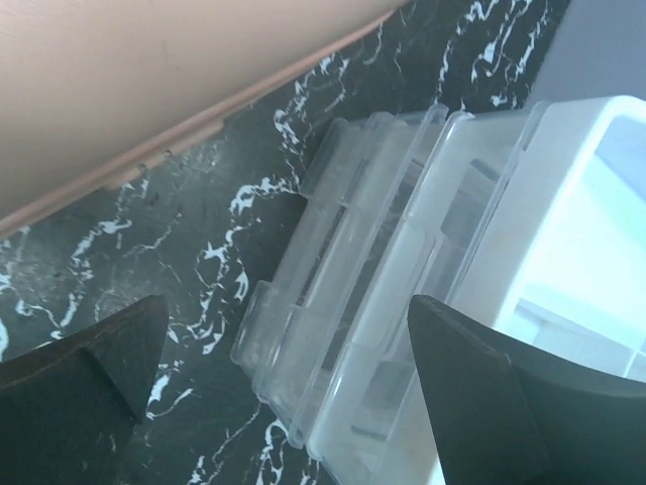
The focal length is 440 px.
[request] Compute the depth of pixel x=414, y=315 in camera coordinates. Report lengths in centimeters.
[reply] Approx. 14.3cm.
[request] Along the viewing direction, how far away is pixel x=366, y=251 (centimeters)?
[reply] Approx. 29.1cm.
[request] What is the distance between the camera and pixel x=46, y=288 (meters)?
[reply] Approx. 0.305m.
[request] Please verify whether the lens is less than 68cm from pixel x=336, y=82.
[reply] Yes.
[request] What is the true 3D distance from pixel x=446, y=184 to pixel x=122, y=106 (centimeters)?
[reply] Approx. 18.9cm.
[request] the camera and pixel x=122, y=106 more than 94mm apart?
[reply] Yes.
